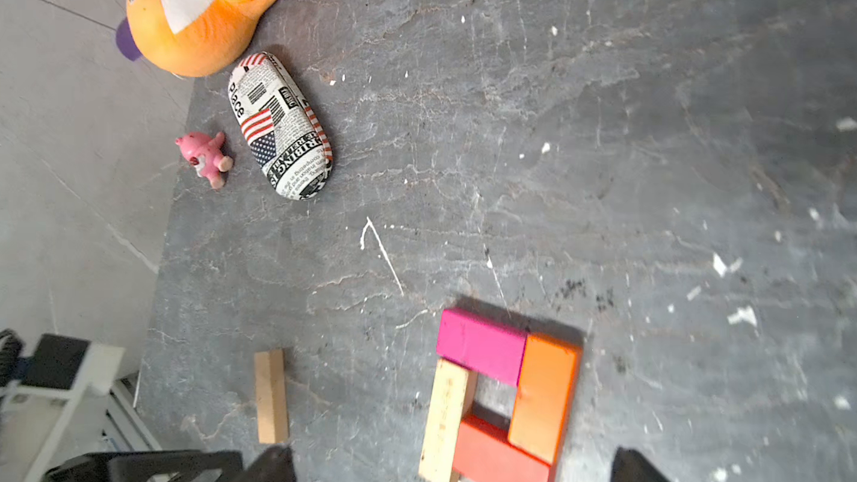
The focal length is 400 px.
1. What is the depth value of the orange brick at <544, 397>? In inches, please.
About 9.0in from the camera.
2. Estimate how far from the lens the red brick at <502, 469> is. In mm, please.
Looks like 239mm.
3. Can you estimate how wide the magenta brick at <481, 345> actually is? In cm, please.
roughly 3.2cm
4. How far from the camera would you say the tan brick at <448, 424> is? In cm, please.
Estimated at 26.2cm.
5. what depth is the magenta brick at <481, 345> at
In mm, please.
That's 252mm.
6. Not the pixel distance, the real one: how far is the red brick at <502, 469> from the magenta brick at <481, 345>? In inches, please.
Estimated: 2.7in.
